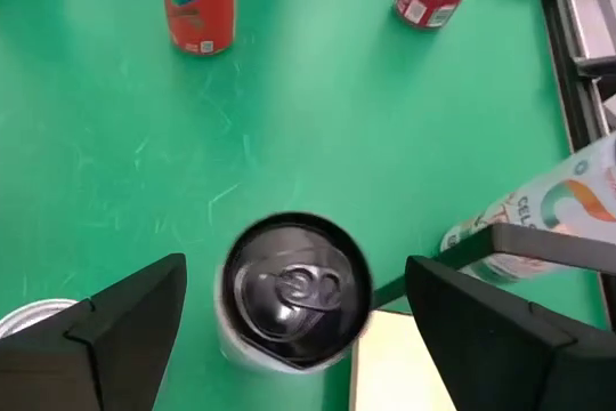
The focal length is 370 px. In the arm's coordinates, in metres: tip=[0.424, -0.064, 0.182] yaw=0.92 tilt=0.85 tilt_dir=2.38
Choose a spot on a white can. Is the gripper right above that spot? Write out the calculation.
White can: pixel (569, 203)
Where the gripper would land: (295, 279)
Error right in the image ≈ 0.154 m
Error up in the image ≈ 0.058 m
Image right, in the arm's axes = (cos(yaw), sin(yaw)) = (cos(0.92), sin(0.92)) = (0.606, 0.796)
Image up, in the arm's axes = (-sin(yaw), cos(yaw)) = (-0.796, 0.606)
Move = error right · image right + error up · image up = 0.154 · (0.606, 0.796) + 0.058 · (-0.796, 0.606) = (0.047, 0.158) m
New position = tip + move = (0.424, -0.064) + (0.047, 0.158) = (0.471, 0.094) m
Distance to move = √(0.047² + 0.158²) = 0.165 m
Lined up (within 0.02 m)? 0.165 ≥ 0.02, so no
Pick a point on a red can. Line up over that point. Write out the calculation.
Red can: pixel (199, 17)
Where the gripper would land: (295, 279)
Error right in the image ≈ -0.057 m
Error up in the image ≈ 0.261 m
Image right, in the arm's axes = (cos(yaw), sin(yaw)) = (cos(0.92), sin(0.92)) = (0.606, 0.796)
Image up, in the arm's axes = (-sin(yaw), cos(yaw)) = (-0.796, 0.606)
Move = error right · image right + error up · image up = -0.057 · (0.606, 0.796) + 0.261 · (-0.796, 0.606) = (-0.242, 0.113) m
New position = tip + move = (0.424, -0.064) + (-0.242, 0.113) = (0.182, 0.049) m
Distance to move = √((-0.242)² + 0.113²) = 0.267 m
Lined up before the move (within 0.02 m)? 0.267 ≥ 0.02, so no
